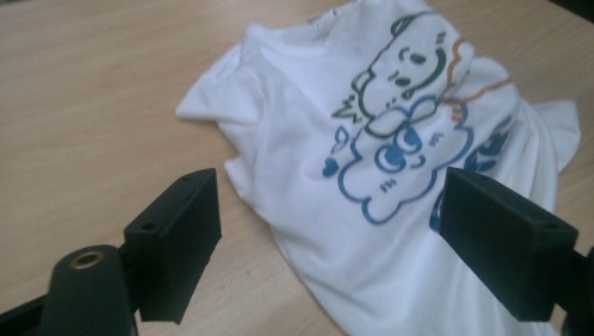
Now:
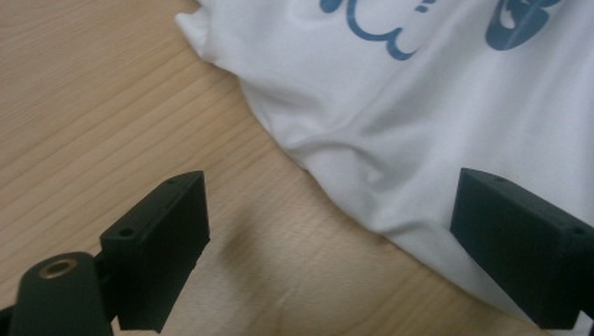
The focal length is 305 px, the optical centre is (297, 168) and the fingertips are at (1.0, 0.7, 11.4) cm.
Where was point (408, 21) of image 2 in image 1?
[375, 195]
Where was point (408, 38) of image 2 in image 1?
[375, 206]
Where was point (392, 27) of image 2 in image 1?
[365, 194]
